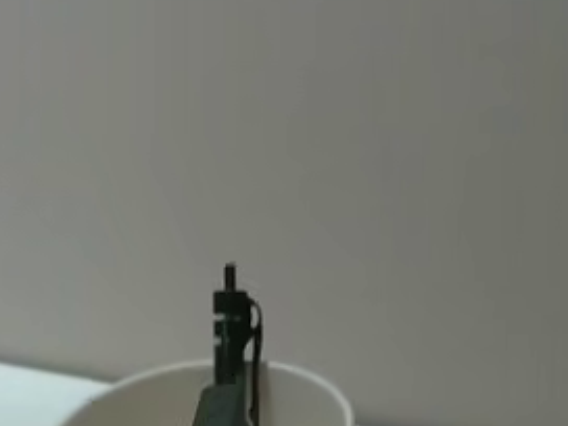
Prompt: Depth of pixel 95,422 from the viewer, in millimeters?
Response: 258 mm.

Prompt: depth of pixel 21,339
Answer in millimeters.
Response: It's 551 mm away.

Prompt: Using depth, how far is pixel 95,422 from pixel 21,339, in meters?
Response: It comes to 0.314 m.

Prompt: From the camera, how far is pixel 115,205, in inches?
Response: The camera is 18.9 in from pixel 115,205.

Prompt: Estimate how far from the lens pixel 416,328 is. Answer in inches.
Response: 16.3 in or so.

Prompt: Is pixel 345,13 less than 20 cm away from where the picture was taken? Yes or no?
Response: no

